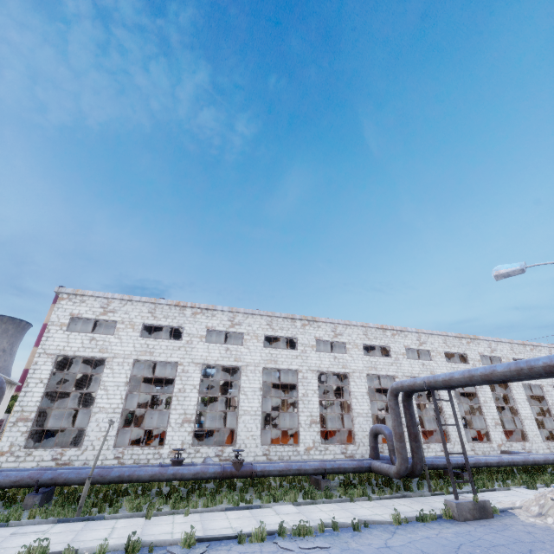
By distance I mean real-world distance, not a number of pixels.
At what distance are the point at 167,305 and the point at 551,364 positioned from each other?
20897 mm

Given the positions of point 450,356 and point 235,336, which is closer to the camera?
point 235,336

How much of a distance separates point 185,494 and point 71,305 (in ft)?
46.1

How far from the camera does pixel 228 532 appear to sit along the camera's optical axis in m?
9.36

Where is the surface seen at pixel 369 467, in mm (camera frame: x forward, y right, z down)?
(15984, 5320, 10964)

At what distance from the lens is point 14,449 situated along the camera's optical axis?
49.8 ft

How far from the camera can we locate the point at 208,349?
20469mm

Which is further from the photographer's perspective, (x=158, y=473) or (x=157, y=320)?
(x=157, y=320)

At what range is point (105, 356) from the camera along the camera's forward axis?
18.3 m

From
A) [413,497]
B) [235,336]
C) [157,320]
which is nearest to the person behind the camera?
[413,497]

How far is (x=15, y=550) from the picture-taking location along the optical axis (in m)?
7.97

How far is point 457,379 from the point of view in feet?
38.4

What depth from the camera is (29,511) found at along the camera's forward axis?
10320 millimetres

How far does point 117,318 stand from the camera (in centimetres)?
1956

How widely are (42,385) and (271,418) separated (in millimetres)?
17361

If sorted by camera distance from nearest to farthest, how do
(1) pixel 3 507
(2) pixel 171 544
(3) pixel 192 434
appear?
(2) pixel 171 544, (1) pixel 3 507, (3) pixel 192 434

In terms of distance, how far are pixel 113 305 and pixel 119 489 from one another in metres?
11.1

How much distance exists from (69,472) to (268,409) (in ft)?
53.2

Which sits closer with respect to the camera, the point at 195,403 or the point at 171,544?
the point at 171,544

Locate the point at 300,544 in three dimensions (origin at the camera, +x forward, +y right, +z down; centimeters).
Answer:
(850, 73, 822)

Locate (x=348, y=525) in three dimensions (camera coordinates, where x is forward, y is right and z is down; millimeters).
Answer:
(9961, 2568, 8949)

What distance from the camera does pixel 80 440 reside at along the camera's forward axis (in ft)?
87.1

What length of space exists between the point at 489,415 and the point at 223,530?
26.7 metres
